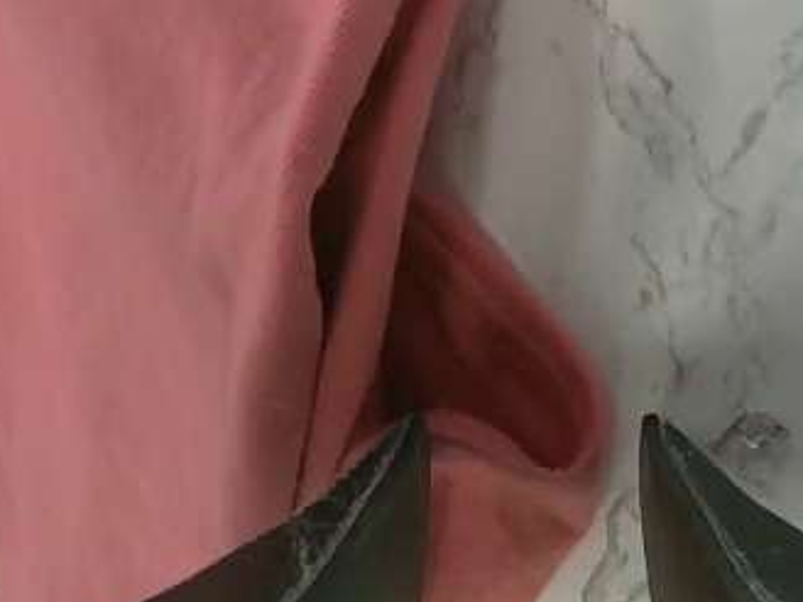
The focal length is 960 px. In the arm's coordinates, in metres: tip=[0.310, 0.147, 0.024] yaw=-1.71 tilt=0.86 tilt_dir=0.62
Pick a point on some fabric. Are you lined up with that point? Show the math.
Fabric: pixel (106, 28)
Spot straight below the gripper: (574, 426)
Error right in the picture ≈ -0.074 m
Error up in the picture ≈ 0.063 m
Picture right, in the arm's axes = (cos(yaw), sin(yaw)) = (cos(-1.71), sin(-1.71)) = (-0.139, -0.990)
Picture up, in the arm's axes = (-sin(yaw), cos(yaw)) = (0.990, -0.139)
Move = error right · picture right + error up · picture up = -0.074 · (-0.139, -0.990) + 0.063 · (0.990, -0.139) = (0.073, 0.065) m
New position = tip + move = (0.310, 0.147) + (0.073, 0.065) = (0.383, 0.212) m
Distance to move = √(0.073² + 0.065²) = 0.098 m
Lined up (within 0.02 m)? 0.098 ≥ 0.02, so no
